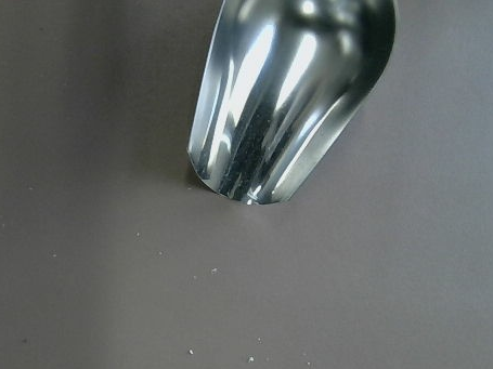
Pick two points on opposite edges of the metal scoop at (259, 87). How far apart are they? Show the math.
True span ≈ 8.8 cm
Edges: (204, 75), (355, 109)
Span in pixels = √((355 - 204)² + (109 - 75)²) = 155 px
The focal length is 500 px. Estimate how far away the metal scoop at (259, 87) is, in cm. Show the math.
Distance from the camera = focal length × true span / span in pixels = 500 × 8.8 / 155 = 28.4 cm
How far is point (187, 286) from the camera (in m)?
0.319
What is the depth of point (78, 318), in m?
0.318
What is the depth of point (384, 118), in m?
0.316
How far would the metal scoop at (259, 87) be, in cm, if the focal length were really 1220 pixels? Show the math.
Distance from the camera = focal length × true span / span in pixels = 1220 × 8.8 / 155 = 69.3 cm
